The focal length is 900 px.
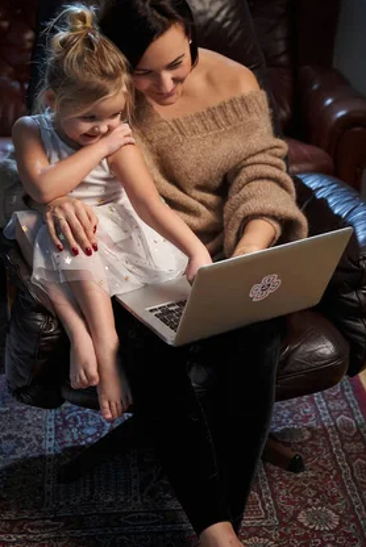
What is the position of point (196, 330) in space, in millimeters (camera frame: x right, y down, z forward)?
(26, 108, 1688)

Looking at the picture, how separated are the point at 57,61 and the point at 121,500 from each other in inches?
38.6

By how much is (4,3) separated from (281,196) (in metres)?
1.65

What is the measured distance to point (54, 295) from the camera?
1809 millimetres

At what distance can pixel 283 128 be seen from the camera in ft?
10.4

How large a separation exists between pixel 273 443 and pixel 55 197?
2.57 feet

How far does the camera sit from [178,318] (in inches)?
69.1

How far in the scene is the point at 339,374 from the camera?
1.93m

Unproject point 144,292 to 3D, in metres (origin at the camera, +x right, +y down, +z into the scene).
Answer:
(-0.08, 0.04, 1.86)

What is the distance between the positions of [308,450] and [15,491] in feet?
2.34

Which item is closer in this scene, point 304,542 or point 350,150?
point 304,542

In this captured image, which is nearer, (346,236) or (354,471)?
(346,236)

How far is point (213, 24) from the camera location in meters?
2.42

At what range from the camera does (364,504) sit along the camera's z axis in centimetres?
201

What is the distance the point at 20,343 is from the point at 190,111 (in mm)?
669

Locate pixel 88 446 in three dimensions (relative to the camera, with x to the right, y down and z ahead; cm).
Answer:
(-22, 41, 213)

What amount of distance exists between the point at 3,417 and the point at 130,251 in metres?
0.68

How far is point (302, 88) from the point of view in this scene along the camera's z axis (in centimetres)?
318

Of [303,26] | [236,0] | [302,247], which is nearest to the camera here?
[302,247]

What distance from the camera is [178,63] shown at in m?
1.90

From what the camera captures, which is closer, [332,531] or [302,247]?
[302,247]

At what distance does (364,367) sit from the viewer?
6.63ft

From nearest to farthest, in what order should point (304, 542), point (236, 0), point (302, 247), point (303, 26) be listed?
point (302, 247)
point (304, 542)
point (236, 0)
point (303, 26)
